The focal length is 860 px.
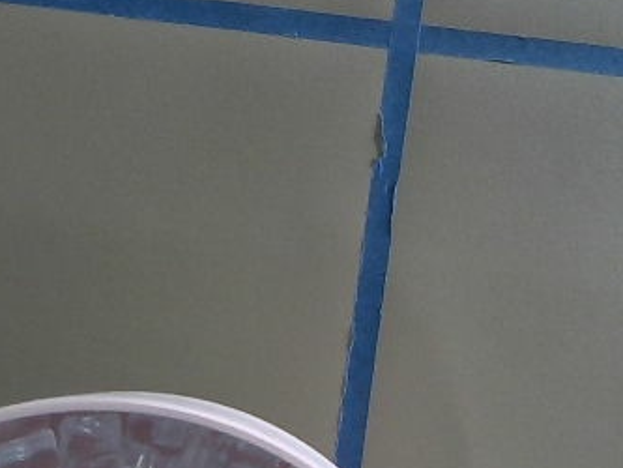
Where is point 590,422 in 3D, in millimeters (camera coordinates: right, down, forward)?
(102, 69, 315)

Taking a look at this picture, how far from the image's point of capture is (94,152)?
0.32 m

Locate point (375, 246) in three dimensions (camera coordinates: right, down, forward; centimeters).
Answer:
(2.3, 0.4, 31.6)

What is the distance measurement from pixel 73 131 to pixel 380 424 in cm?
15.6

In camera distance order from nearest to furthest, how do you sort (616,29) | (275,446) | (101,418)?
(275,446), (101,418), (616,29)

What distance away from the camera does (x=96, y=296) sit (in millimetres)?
323

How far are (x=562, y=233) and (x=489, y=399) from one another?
0.07 meters

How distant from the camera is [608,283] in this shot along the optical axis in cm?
31.2

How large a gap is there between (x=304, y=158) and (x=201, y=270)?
5.6cm

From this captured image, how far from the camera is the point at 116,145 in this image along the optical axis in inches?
12.59

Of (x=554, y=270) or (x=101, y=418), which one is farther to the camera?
(x=554, y=270)

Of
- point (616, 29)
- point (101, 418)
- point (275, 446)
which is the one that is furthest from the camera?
point (616, 29)

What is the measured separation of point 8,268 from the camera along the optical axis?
325mm

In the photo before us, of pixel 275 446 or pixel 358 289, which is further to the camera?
pixel 358 289

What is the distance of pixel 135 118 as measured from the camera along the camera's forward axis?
1.046 ft

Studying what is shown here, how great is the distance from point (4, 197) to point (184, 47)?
0.09m

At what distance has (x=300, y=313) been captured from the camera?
1.046 feet

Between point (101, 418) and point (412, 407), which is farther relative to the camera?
point (412, 407)

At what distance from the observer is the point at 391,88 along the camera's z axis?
12.29 inches

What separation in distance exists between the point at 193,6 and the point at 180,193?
68 millimetres

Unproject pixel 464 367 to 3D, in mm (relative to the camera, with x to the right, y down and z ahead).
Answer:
(56, 49, 316)

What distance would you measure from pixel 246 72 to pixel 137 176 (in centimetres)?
5.5

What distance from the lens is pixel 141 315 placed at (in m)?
0.32
